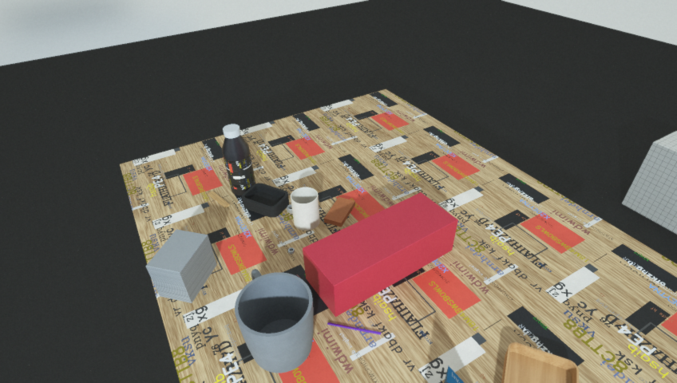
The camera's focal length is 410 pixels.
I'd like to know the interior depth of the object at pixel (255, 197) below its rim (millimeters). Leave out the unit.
17
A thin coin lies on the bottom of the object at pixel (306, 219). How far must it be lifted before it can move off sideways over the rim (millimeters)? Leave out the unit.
59
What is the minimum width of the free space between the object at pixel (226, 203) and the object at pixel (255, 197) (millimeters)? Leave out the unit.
27
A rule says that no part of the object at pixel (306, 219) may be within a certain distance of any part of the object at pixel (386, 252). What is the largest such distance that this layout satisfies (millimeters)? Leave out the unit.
92
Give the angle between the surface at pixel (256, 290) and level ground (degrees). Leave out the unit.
88
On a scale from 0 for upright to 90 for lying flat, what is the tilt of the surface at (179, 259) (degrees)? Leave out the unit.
90
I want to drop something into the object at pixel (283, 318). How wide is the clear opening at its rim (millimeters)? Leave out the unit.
86
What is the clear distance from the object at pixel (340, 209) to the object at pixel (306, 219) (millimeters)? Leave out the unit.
8
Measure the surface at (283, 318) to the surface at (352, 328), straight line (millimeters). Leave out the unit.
99
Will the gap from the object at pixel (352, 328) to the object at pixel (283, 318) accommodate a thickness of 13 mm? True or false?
True.
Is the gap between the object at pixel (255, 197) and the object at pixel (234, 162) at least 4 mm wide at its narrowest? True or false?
True.
